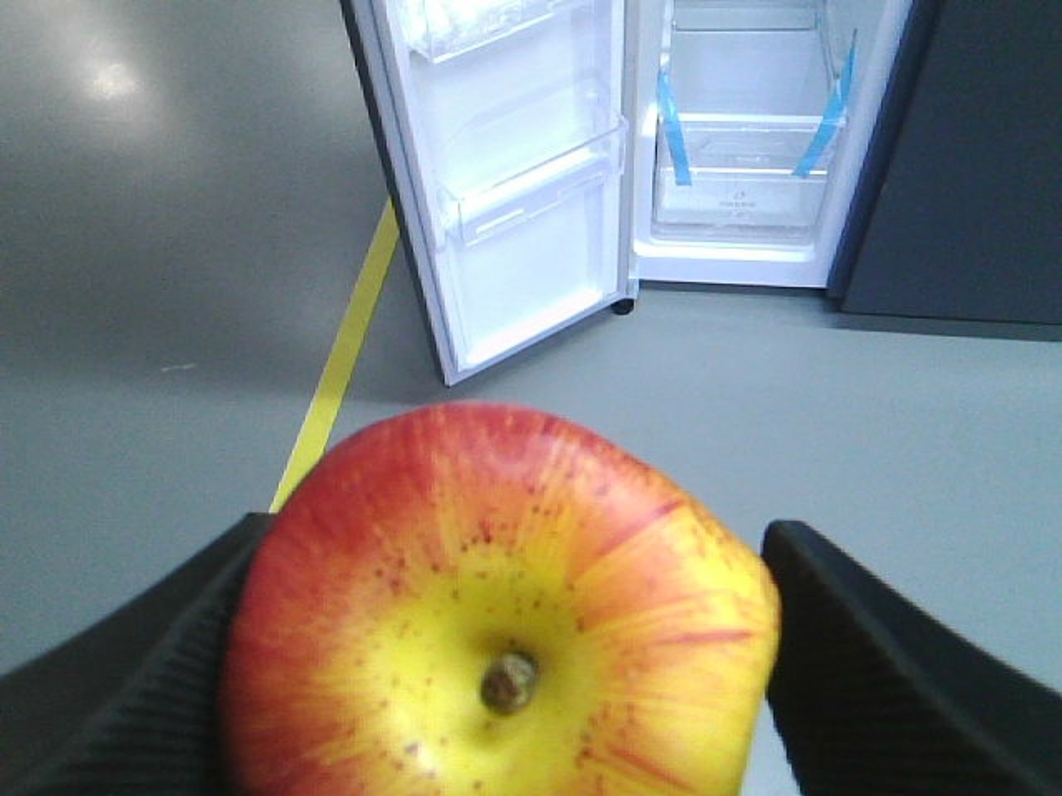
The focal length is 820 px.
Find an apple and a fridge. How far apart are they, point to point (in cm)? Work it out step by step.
Apple: pixel (488, 606), depth: about 9.4 cm
Fridge: pixel (581, 150), depth: about 119.2 cm
Difference in the image plane: about 35.9 cm
Depth difference = 119.2 - 9.4 = 109.8 cm
Distance = sqrt(difference in the image plane^2 + depth difference^2) = sqrt(35.9^2 + 109.8^2) = 115.5 cm
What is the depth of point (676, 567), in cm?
9.5
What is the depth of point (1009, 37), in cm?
103.7
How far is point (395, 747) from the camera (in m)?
0.089
